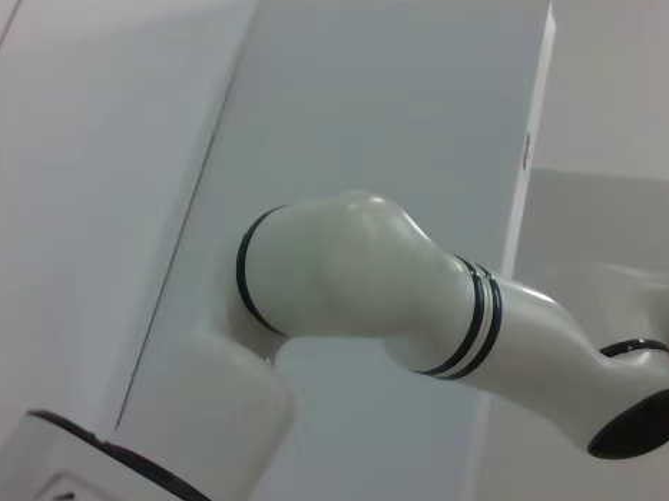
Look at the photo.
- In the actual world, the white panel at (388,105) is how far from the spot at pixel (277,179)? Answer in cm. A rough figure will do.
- ~16 centimeters
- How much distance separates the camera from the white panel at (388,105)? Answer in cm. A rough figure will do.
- ~105 centimeters
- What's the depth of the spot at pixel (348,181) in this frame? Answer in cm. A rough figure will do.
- ~101 centimeters
